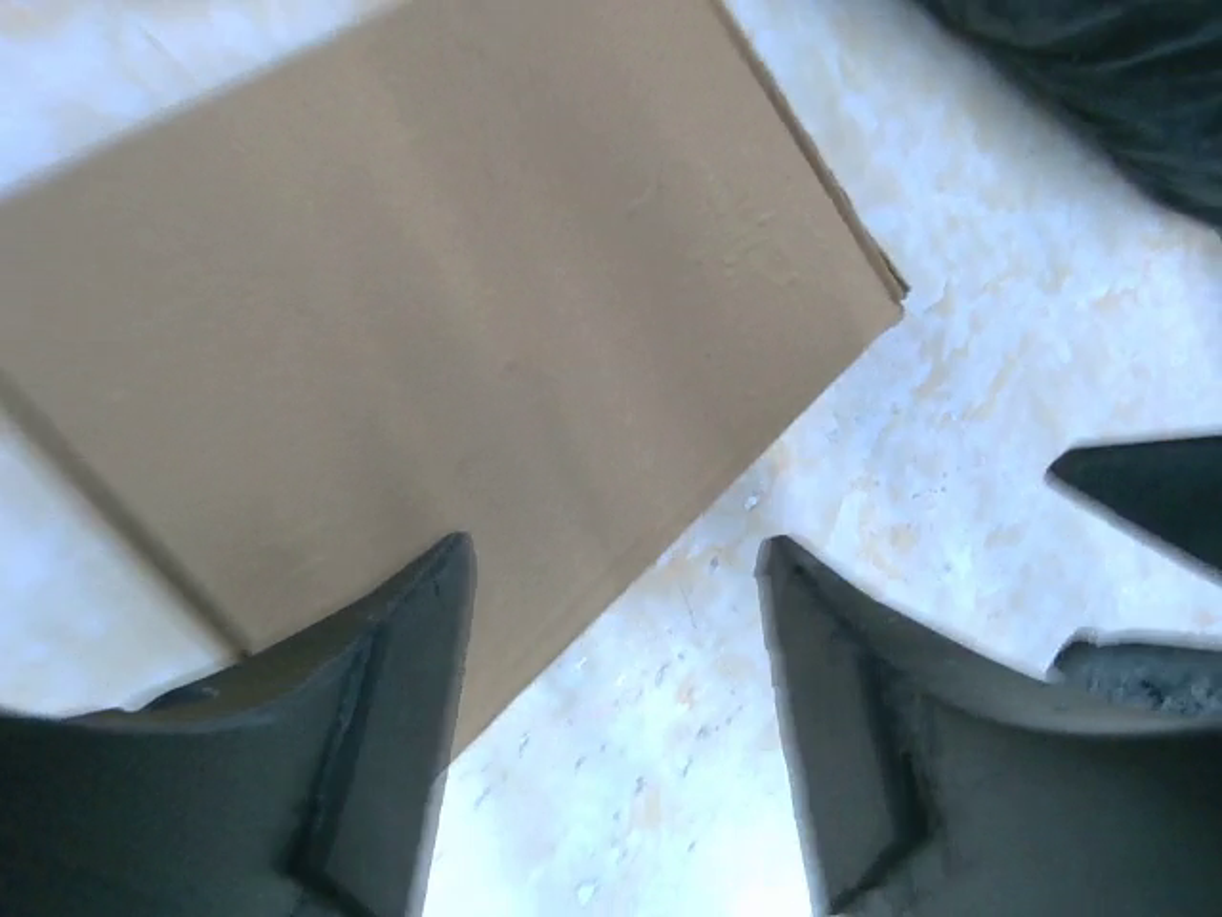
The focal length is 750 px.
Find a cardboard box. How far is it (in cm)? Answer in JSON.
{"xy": [503, 272], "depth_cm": 22.8}
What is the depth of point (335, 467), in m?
0.203
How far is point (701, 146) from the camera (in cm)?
26.3
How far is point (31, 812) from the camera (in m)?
0.045
